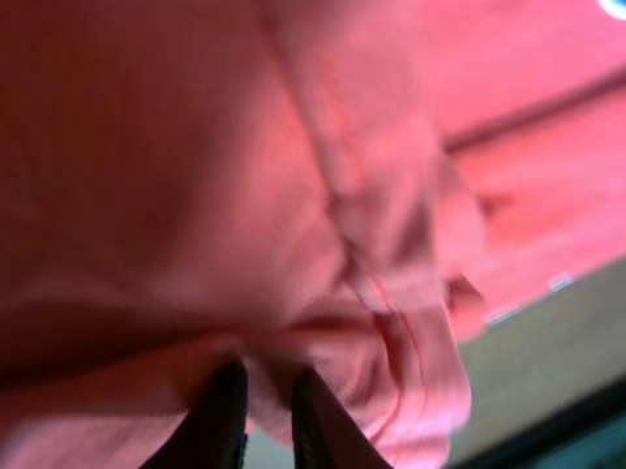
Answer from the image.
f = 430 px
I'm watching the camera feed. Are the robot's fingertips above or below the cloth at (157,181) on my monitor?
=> below
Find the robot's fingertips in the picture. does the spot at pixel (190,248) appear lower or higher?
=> higher
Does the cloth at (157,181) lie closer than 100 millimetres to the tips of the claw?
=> yes
